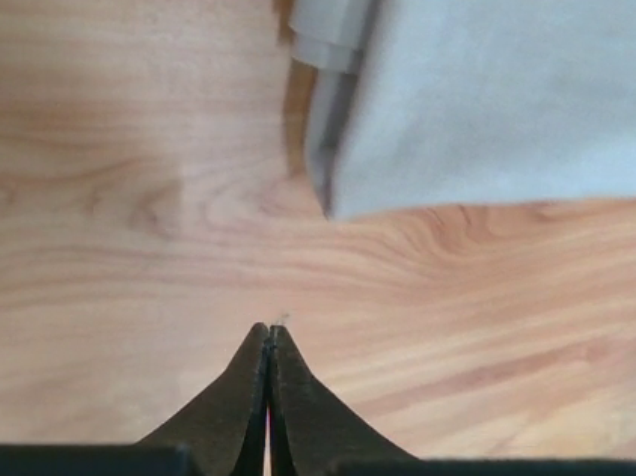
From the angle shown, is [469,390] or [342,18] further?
[469,390]

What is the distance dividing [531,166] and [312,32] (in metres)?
0.076

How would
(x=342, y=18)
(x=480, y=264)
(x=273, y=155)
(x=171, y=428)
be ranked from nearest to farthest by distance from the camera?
(x=171, y=428) < (x=342, y=18) < (x=273, y=155) < (x=480, y=264)

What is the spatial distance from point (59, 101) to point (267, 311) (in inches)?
3.85

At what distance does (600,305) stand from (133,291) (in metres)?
0.235

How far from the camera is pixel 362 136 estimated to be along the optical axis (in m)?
0.157

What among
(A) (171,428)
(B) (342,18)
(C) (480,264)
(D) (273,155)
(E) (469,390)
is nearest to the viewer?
(A) (171,428)

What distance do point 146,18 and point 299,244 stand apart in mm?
85

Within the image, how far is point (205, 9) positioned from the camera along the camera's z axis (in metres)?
0.143

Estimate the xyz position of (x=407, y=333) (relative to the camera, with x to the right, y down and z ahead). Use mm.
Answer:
(36, 39, 244)

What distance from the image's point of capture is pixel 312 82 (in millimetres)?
166

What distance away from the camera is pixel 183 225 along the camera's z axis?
17.0cm

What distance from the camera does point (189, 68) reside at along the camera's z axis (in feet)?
0.486

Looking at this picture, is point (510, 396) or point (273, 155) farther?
point (510, 396)

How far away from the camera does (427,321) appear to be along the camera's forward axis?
0.807 feet

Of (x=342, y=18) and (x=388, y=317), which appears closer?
(x=342, y=18)

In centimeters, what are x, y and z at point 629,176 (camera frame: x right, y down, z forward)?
(10.1, -2.0, 19.9)

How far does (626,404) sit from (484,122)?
0.970 feet

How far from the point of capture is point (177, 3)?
0.457 ft

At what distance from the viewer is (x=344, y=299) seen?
0.216 metres

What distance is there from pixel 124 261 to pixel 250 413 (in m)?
0.094

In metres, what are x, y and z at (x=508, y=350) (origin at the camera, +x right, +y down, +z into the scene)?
(0.090, 0.054, 0.285)

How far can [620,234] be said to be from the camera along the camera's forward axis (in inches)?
10.87
